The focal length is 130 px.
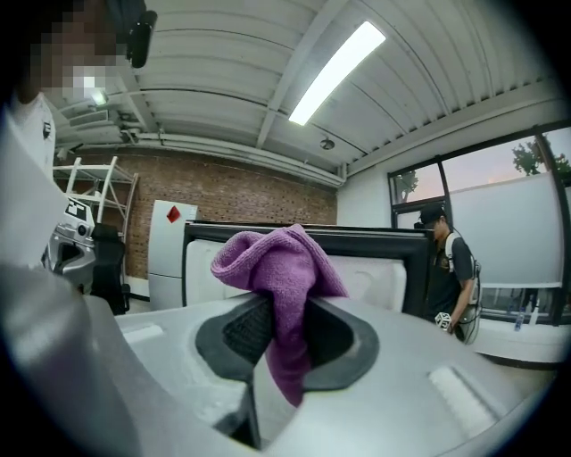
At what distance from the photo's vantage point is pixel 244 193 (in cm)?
205.9

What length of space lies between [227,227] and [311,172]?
231.1 cm

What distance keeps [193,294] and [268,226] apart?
210mm

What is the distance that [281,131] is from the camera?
1.743 meters

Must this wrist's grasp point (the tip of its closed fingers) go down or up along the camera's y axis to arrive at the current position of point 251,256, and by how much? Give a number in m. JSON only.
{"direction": "up", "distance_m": 0.031}

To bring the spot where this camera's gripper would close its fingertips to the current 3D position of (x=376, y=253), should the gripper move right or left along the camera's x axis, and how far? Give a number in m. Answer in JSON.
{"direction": "right", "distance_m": 0.098}

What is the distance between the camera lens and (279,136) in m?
1.839

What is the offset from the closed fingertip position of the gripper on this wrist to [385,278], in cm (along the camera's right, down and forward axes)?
(11.1, 0.4, 1.4)

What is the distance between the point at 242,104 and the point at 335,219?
2.531 meters

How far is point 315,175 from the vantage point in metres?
2.282

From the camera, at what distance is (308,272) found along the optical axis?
93 mm

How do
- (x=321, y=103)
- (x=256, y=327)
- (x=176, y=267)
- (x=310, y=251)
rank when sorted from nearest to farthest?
1. (x=256, y=327)
2. (x=310, y=251)
3. (x=321, y=103)
4. (x=176, y=267)

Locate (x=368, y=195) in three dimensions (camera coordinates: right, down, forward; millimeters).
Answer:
(1390, -521, 2111)

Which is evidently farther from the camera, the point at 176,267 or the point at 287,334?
the point at 176,267

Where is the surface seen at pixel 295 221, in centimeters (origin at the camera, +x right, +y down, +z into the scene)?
(12.3, -7.3, 237.3)

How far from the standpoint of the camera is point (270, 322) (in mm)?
88

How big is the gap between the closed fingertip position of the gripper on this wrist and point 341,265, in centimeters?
7.4

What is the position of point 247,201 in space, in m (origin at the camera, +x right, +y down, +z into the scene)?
(-0.655, -0.392, 2.067)

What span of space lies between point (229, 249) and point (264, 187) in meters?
2.214

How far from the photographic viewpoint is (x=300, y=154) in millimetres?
2253

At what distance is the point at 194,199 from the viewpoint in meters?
1.747

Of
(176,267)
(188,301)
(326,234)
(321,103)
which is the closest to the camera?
(326,234)

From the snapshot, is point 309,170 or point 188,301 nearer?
point 188,301

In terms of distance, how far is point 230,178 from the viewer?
1.979 m

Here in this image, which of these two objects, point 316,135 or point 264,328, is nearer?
point 264,328

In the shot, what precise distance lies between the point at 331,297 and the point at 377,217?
234.6cm

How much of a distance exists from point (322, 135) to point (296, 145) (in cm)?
46.7
